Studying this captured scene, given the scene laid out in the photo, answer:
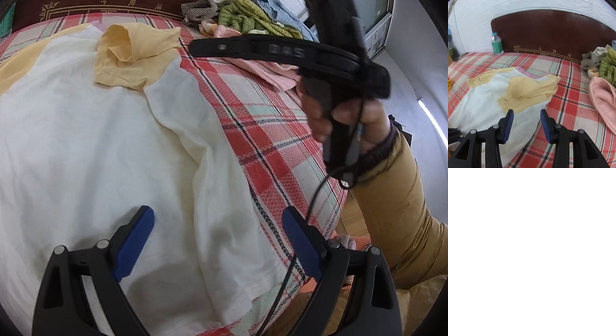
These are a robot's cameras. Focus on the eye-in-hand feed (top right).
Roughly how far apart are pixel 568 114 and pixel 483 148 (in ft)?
0.727

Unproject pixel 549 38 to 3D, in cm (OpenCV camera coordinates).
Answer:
(8.1, -20.5, 31.3)

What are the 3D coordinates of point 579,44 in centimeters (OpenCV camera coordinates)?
(20.1, -17.1, 26.6)

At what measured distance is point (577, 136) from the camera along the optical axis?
5.9 centimetres

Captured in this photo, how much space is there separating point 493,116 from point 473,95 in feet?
0.418

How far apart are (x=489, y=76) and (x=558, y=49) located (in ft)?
1.026

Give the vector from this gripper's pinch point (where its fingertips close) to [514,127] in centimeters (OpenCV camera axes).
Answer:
(-3.0, 4.3, 2.2)

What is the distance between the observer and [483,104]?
0.192 metres

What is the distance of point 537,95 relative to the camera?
0.197m

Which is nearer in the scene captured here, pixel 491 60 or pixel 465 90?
pixel 465 90

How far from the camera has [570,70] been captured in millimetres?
277

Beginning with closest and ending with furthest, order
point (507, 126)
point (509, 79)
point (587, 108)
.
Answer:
1. point (507, 126)
2. point (587, 108)
3. point (509, 79)

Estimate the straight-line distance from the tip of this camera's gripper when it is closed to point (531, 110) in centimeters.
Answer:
4.4

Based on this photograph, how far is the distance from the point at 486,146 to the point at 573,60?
400 mm

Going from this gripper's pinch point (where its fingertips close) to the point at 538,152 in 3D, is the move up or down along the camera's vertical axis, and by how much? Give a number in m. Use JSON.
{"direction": "down", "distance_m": 0.089}

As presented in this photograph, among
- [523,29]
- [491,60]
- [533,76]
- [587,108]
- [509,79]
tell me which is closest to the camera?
[587,108]

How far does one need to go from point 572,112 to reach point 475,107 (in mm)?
275

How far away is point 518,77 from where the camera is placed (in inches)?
7.83

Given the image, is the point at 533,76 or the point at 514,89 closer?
the point at 514,89

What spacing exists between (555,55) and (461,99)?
45.5cm

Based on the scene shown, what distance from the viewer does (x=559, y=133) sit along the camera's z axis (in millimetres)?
61

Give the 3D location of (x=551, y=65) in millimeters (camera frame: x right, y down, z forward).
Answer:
(79, -75, 305)

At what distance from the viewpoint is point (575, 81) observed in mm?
239

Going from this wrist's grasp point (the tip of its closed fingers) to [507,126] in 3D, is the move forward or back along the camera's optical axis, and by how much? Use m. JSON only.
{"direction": "back", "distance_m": 0.051}

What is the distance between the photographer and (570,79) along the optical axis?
0.807 feet

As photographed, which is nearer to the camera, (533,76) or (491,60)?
(533,76)

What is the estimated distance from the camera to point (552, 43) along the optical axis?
323mm
